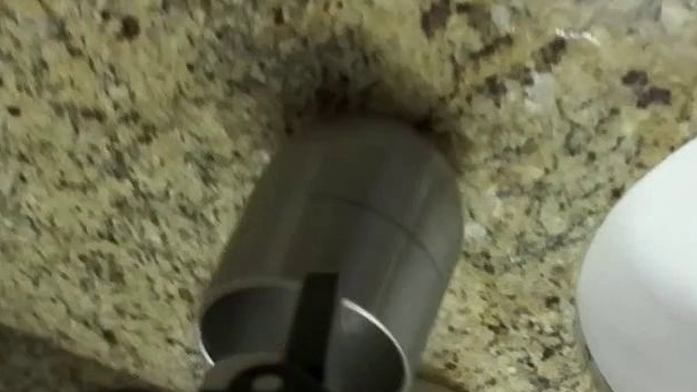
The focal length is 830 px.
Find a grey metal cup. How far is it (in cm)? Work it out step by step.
Location: (353, 214)
Edges: (241, 218), (442, 293)
Span in the image = √((442 - 241)² + (293 - 218)²) = 215 px
Physical span ≈ 7.9 cm
Depth = focal length × physical span / span in the image = 830 × 7.9 / 215 = 30.5 cm
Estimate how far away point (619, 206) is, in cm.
36.2
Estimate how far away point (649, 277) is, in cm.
39.7
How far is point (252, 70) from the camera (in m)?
0.359
